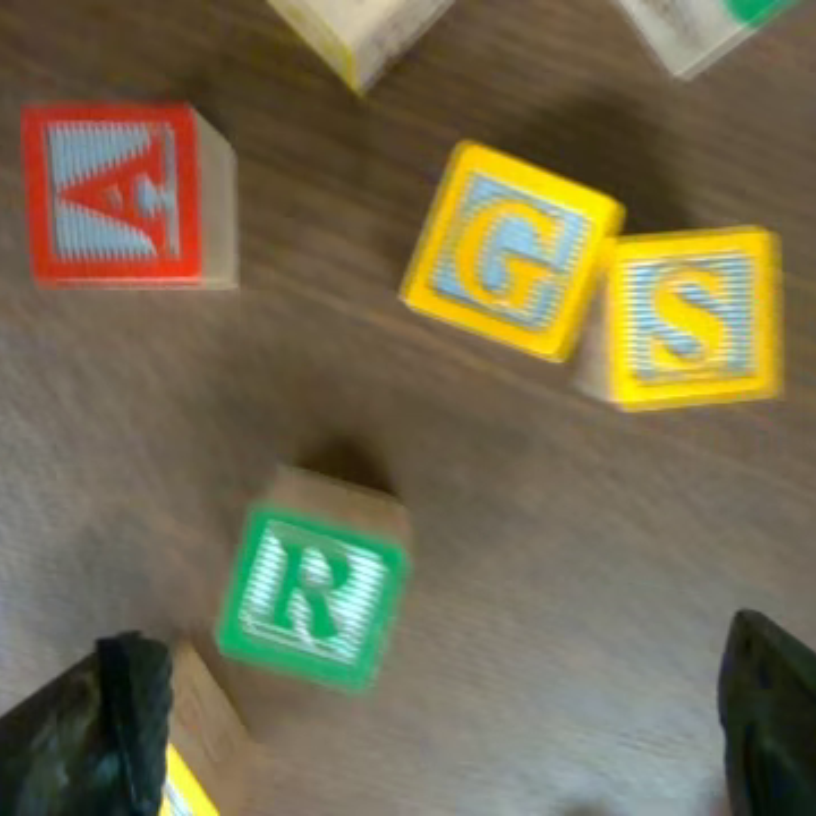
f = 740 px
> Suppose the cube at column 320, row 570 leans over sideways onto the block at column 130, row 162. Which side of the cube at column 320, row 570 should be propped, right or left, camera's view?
left
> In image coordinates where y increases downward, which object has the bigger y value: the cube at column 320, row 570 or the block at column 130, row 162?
the cube
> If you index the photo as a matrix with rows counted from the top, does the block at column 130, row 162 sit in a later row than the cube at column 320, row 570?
no
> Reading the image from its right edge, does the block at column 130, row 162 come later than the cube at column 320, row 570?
yes
